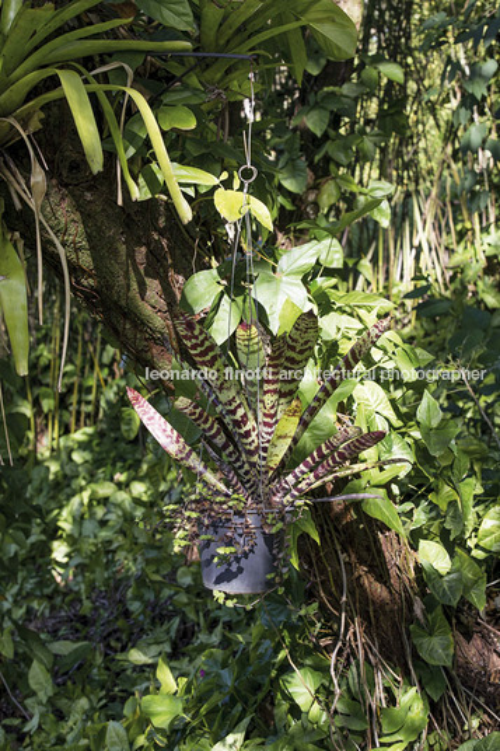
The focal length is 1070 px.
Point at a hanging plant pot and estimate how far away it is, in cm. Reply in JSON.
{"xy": [240, 554], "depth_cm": 209.0}
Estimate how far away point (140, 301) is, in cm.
222.0
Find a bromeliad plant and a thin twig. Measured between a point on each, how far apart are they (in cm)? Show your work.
Bromeliad plant: pixel (259, 421), depth ≈ 209.4 cm
Thin twig: pixel (341, 628), depth ≈ 235.0 cm
Gap across the image ≈ 49.9 cm
Depth gap = 235.0 - 209.4 = 25.6 cm
Distance = √(gap across the image² + depth gap²) = √(49.9² + 25.6²) = 56.1 cm
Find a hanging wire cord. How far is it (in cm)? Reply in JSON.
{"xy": [248, 250], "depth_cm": 217.3}
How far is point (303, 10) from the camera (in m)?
2.137
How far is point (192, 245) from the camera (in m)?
2.286
